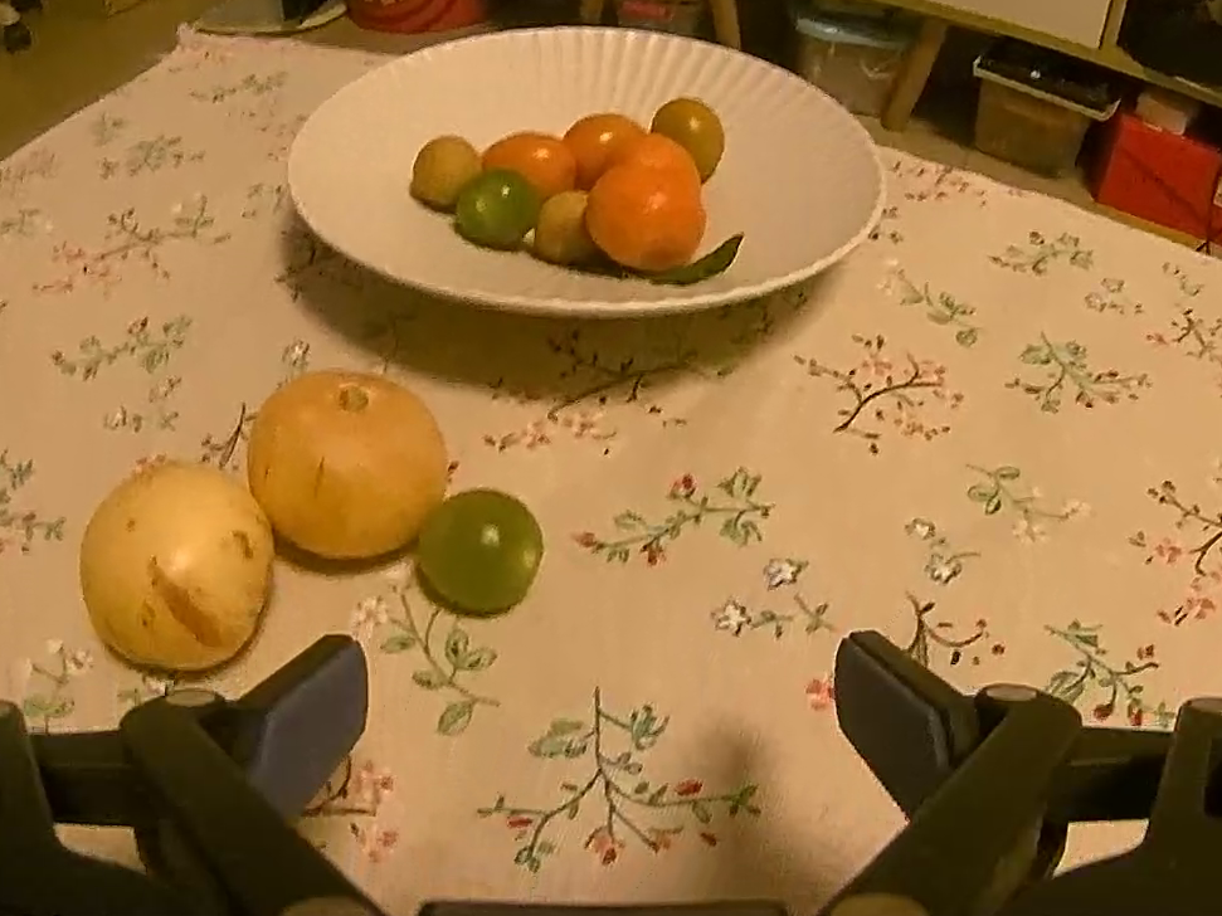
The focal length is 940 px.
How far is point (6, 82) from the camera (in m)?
1.34
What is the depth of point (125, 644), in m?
0.20
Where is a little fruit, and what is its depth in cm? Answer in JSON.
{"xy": [345, 461], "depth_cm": 21.8}
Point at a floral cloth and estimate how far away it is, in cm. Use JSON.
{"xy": [1045, 444], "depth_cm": 27.2}
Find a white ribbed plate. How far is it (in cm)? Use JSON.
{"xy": [799, 171], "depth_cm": 33.9}
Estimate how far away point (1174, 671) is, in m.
0.21
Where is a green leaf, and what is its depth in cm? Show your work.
Position in the image: (709, 262)
Edge pixels: (661, 283), (739, 249)
Span in pixels = √((739 - 661)² + (283 - 249)²) = 85 px
Physical span ≈ 2.7 cm
Depth = focal length · physical span / span in pixels = 940 · 2.7 / 85 = 29.9 cm
